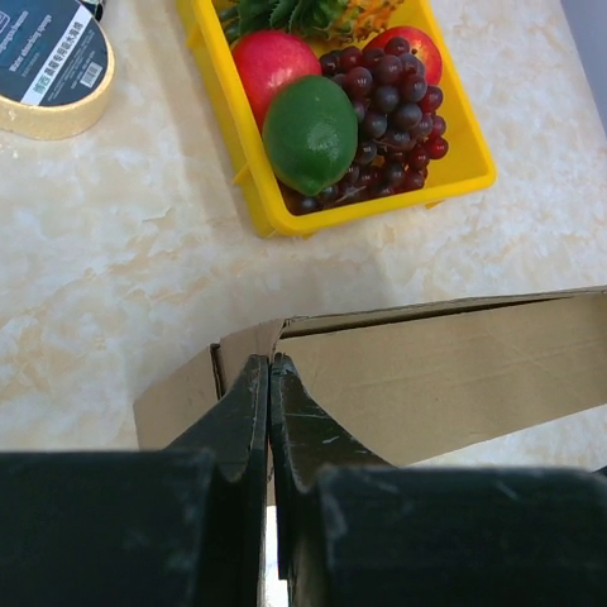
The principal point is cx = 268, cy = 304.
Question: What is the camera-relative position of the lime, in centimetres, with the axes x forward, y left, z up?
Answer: [32.1, -2.8, 11.8]

